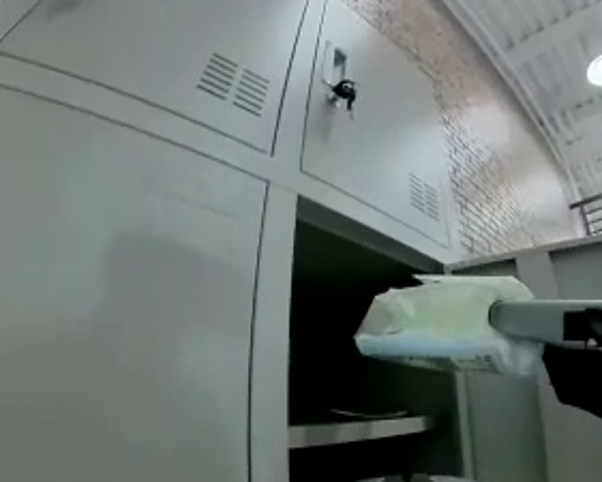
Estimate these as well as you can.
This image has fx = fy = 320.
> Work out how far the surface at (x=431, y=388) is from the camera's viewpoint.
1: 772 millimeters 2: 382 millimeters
2
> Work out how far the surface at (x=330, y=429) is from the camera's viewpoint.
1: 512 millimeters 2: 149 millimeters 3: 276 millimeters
3
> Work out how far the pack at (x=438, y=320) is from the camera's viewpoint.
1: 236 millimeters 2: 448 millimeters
1
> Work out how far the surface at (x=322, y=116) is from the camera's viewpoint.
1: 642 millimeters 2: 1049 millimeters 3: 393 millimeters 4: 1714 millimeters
3
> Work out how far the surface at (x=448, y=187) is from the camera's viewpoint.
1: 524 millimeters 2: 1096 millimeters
1
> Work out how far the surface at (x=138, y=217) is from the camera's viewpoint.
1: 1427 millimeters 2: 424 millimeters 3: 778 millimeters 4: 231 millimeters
4
